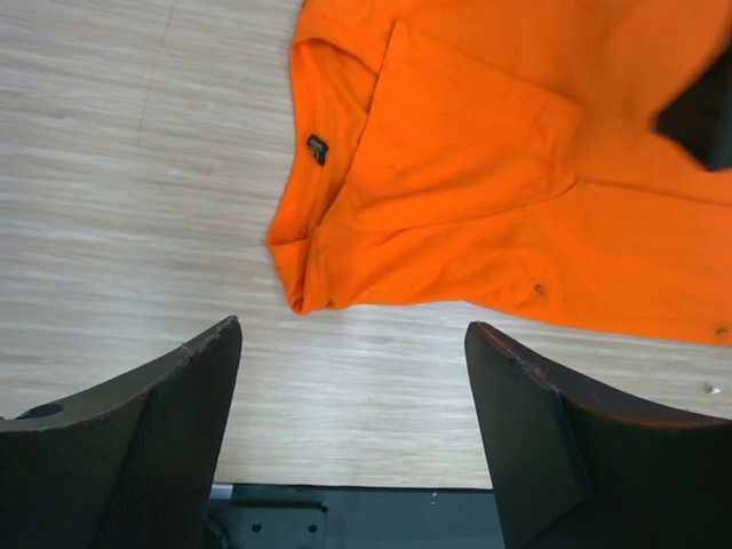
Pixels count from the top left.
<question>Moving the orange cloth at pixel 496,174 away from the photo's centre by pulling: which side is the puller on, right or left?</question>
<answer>Right.</answer>
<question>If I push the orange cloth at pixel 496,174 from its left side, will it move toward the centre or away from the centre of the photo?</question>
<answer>Away from the centre.</answer>
